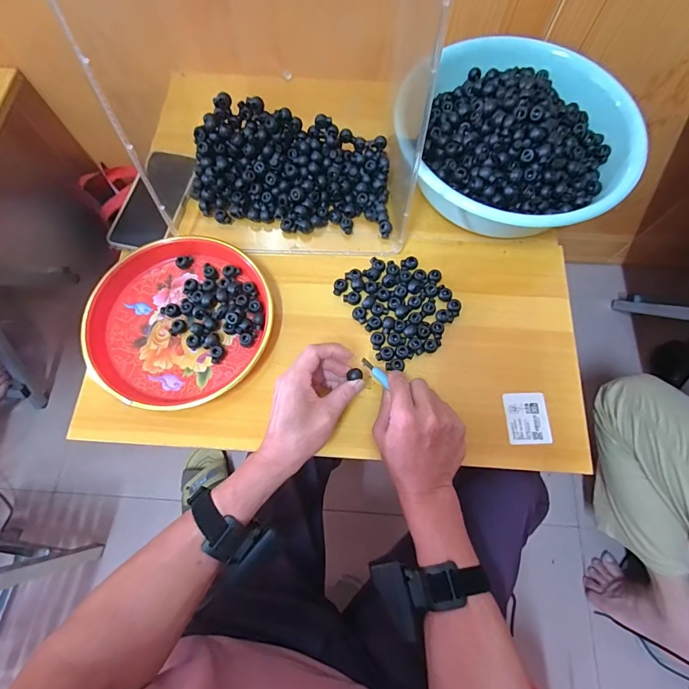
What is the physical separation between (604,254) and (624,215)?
0.441 feet

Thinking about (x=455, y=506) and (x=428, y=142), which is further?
(x=428, y=142)

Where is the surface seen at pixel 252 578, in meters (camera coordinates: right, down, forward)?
(-0.095, 0.241, 0.394)

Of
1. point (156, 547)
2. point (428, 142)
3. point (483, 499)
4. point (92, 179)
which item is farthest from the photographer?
point (92, 179)

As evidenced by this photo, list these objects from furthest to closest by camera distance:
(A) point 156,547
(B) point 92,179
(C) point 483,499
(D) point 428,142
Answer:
(B) point 92,179 > (D) point 428,142 > (C) point 483,499 > (A) point 156,547

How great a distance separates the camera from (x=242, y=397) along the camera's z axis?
1.533 feet

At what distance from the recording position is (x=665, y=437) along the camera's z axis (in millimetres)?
599

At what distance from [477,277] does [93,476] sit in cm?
89.5

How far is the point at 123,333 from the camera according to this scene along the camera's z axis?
0.475 meters

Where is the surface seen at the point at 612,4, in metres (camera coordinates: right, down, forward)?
(0.329, -0.418, 0.472)

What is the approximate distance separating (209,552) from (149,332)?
268 millimetres

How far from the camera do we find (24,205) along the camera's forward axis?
33.05 inches

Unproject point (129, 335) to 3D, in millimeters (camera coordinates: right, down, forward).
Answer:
(-265, -11, 474)

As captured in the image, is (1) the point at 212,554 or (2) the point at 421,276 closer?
(1) the point at 212,554

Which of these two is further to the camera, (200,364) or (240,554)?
(200,364)

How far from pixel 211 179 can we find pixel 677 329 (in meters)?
1.106

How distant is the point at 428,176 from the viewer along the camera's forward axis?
43.4cm

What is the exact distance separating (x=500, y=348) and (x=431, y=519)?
0.216 m

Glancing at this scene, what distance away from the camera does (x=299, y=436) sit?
0.380 meters

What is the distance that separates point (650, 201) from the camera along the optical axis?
30.60 inches

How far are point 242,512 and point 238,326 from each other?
209mm

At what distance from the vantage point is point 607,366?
0.923m

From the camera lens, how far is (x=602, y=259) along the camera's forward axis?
0.952 meters
